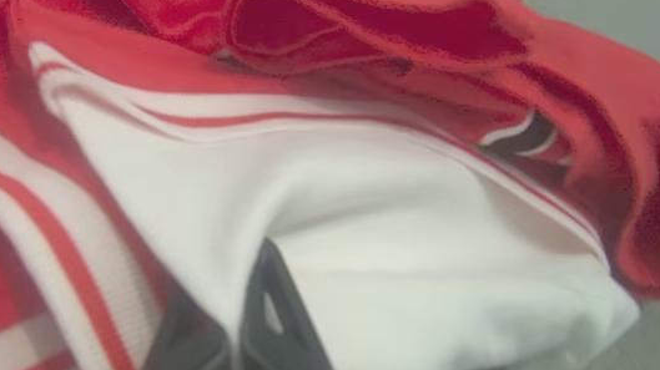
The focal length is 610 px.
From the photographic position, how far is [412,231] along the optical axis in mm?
143

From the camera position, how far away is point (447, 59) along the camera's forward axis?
14.7 cm

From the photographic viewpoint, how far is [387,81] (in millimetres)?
151

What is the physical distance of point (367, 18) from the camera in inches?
5.49

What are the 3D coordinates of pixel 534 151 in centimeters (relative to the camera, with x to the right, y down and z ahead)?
(5.5, -0.9, 17.5)

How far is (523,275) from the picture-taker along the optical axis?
0.15 meters

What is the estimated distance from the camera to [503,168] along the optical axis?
16.9cm

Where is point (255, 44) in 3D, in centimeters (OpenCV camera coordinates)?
(-1.7, -3.2, 14.0)

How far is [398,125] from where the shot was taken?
0.507 ft

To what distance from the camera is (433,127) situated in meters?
0.16

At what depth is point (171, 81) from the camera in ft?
0.42

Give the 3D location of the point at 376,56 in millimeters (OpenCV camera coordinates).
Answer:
(10, -29, 144)
